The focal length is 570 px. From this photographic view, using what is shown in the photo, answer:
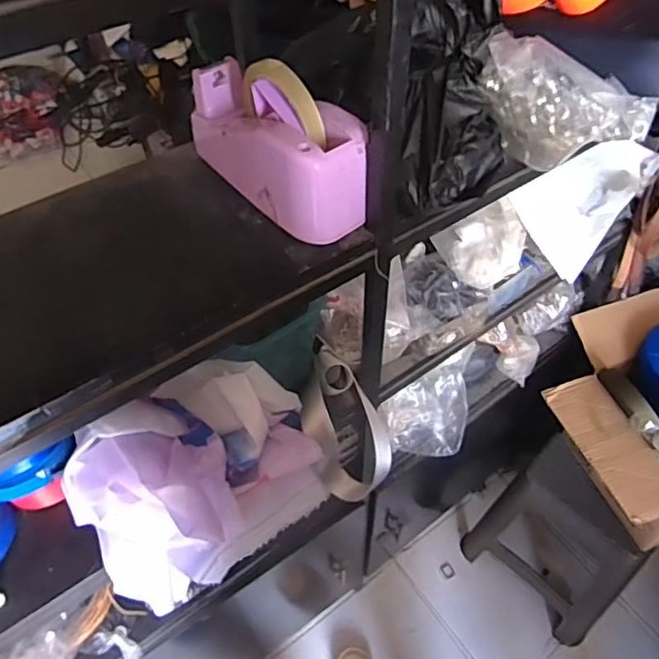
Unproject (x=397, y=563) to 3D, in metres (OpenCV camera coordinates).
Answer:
(0.179, 0.609, 1.474)

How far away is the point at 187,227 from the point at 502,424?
1.32m

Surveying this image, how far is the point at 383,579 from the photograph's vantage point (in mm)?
1447

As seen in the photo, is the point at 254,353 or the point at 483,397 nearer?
the point at 254,353

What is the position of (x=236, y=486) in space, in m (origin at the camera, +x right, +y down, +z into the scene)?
(-0.106, 0.179, 0.653)

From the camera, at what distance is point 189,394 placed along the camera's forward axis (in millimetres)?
663

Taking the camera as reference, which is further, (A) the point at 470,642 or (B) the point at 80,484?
(A) the point at 470,642

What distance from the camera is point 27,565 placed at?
608mm

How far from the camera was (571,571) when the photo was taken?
55.59 inches

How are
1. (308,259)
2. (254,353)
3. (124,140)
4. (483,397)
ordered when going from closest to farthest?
(308,259) < (254,353) < (483,397) < (124,140)

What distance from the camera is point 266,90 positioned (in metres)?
0.49

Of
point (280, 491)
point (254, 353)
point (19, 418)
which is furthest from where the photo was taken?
point (280, 491)

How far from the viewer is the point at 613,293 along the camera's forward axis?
1.07 meters

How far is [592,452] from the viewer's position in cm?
94.4

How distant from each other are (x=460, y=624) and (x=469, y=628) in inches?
0.93

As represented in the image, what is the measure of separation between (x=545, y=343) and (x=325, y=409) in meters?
0.62

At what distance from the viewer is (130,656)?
29.84 inches

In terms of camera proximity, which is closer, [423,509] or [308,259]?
[308,259]

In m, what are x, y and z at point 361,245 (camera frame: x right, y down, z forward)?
(0.030, -0.077, 0.528)

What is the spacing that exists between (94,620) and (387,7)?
2.502 ft

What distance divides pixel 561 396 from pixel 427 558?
2.299 feet

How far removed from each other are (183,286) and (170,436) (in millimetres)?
180

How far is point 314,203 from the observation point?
0.49 meters
